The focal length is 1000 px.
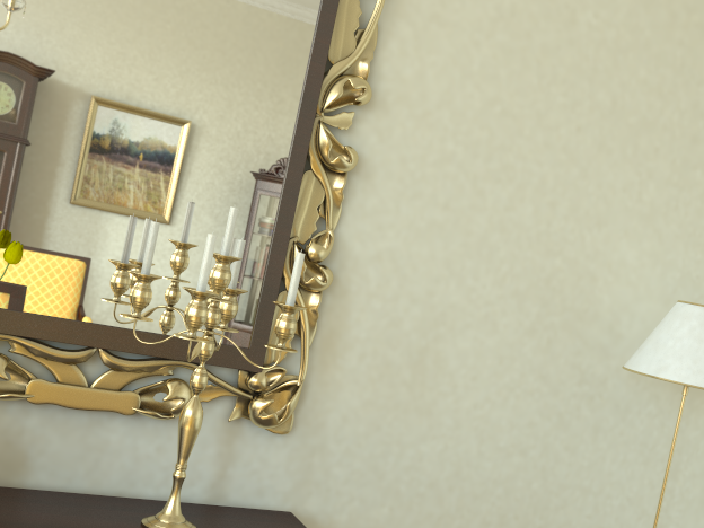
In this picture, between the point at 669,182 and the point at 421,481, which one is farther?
the point at 669,182

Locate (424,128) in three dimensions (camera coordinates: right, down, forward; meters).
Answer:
(0.20, -0.38, 2.79)

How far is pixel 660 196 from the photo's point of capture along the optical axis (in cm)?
310

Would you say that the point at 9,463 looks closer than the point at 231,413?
Yes

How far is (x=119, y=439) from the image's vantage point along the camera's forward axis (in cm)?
256

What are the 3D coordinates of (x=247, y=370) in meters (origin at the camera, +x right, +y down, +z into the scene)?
(-0.27, 0.28, 2.61)

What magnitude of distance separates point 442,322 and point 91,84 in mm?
1135

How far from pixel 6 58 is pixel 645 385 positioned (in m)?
2.08

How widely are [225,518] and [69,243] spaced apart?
2.52 feet

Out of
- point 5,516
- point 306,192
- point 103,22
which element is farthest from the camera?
point 306,192

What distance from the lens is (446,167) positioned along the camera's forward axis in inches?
111

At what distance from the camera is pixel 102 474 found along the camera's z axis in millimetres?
2557

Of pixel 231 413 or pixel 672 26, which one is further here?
pixel 672 26

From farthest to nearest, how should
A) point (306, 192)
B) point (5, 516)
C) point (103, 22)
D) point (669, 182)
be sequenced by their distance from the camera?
point (669, 182), point (306, 192), point (103, 22), point (5, 516)

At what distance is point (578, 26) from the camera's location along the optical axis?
9.66 ft

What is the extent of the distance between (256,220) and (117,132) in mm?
397

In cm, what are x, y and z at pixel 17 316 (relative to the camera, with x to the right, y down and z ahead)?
(-78, 12, 240)

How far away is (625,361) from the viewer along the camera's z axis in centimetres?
311

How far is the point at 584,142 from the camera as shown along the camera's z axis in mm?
2985

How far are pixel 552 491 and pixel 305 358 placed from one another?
0.95 metres

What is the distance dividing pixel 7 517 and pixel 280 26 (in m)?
1.33

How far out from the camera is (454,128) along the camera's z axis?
2.83 meters

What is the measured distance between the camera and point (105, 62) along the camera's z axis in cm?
243
